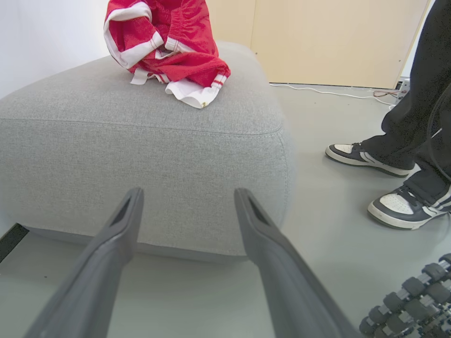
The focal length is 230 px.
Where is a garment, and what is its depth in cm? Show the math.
Location: (161, 45)
Opposite edges: (111, 54), (218, 54)
Apparent span = 218 - 111 = 107 px
True span ≈ 15.9 cm
Distance = focal length * true span / apparent span = 230 * 15.9 / 107 = 34.2 cm
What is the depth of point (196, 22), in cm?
31.7
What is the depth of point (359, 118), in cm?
122.2
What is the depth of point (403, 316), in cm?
26.4
